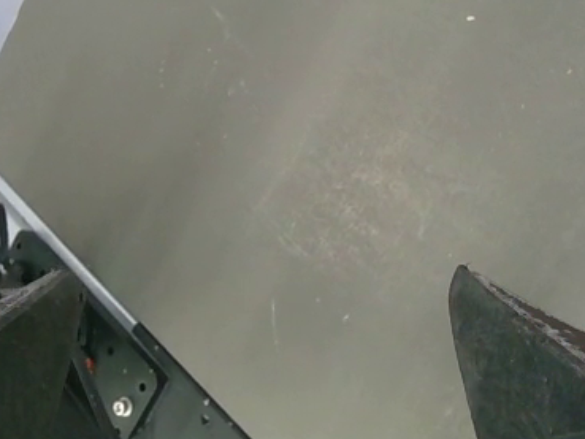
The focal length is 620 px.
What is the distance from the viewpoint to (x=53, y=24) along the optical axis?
544 mm

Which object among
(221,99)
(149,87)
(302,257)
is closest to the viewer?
(302,257)

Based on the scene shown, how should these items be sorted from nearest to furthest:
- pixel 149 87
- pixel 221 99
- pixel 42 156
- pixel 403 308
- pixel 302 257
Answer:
pixel 403 308 < pixel 302 257 < pixel 221 99 < pixel 149 87 < pixel 42 156

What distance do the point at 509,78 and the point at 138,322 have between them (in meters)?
0.301

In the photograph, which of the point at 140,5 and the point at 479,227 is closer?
the point at 479,227

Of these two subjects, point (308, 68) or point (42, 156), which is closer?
point (308, 68)

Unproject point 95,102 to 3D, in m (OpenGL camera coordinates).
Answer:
(-0.161, 0.096, -0.504)

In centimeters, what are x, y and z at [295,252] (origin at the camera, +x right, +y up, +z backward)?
(0.2, -2.1, -39.2)

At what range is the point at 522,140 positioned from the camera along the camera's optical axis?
1.073 feet

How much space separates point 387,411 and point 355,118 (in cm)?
17.2

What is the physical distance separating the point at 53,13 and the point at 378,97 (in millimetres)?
337

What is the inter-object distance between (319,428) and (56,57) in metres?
0.385

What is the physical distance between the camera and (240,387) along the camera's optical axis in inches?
15.88

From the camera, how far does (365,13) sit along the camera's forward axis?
0.382m

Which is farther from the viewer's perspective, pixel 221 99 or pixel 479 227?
pixel 221 99

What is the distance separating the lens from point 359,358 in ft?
1.191

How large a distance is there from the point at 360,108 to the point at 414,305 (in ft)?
0.400

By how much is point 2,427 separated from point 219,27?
37.9 cm

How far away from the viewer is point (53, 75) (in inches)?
21.15

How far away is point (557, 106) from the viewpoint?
0.320 meters

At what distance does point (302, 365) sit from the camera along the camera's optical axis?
0.383m

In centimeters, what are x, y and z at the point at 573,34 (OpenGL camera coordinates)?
(14.5, 9.6, -31.9)

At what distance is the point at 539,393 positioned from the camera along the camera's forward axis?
0.102 metres
